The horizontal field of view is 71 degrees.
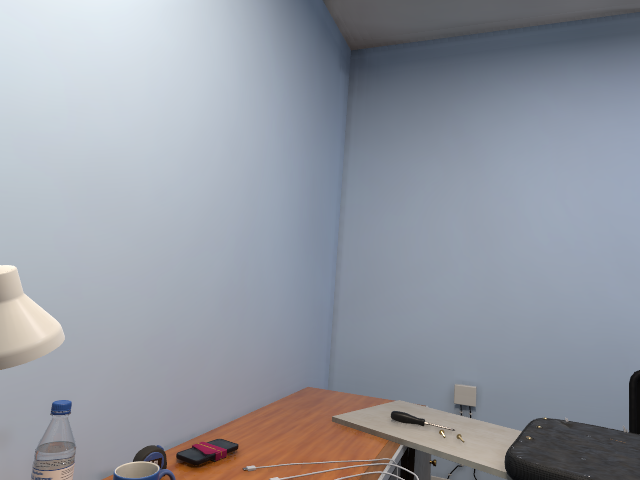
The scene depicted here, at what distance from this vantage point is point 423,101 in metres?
2.41

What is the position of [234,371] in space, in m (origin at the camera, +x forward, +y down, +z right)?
(1.523, 0.448, -0.291)

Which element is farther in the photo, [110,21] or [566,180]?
[566,180]

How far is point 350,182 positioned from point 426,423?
1.38 meters

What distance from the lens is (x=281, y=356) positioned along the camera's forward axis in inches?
73.22

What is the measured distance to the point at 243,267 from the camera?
5.117ft

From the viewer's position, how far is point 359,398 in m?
1.92

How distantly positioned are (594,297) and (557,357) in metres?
0.32

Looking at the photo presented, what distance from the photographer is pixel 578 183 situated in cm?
209.2

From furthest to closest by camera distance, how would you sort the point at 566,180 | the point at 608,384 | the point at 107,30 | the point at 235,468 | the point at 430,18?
the point at 430,18, the point at 566,180, the point at 608,384, the point at 235,468, the point at 107,30

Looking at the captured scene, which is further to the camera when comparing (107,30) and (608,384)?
(608,384)

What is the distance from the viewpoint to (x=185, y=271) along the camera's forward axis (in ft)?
4.16

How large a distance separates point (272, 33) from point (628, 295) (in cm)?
186.8

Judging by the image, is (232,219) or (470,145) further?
(470,145)

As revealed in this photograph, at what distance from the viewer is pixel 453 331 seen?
7.236 ft

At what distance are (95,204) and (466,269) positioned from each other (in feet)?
5.76

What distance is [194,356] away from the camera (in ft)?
4.32

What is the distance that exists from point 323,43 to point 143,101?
134.7cm

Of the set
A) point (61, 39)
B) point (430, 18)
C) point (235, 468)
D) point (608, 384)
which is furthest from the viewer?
point (430, 18)

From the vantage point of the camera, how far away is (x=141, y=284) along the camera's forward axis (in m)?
1.11

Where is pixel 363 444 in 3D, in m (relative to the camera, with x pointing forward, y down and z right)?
(1.340, 0.612, 0.130)

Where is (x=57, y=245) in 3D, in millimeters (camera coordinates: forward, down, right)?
(895, 11, -525)

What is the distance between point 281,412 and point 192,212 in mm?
809
